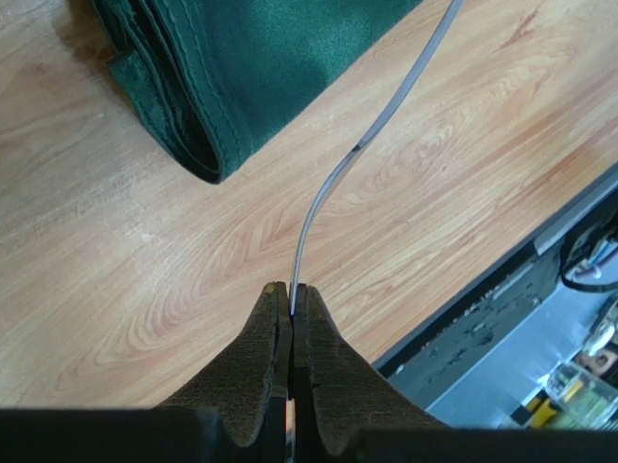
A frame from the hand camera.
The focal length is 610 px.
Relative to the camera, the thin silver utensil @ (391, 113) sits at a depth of 8.9 inches.
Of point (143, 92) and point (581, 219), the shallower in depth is point (143, 92).
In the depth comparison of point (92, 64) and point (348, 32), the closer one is point (92, 64).
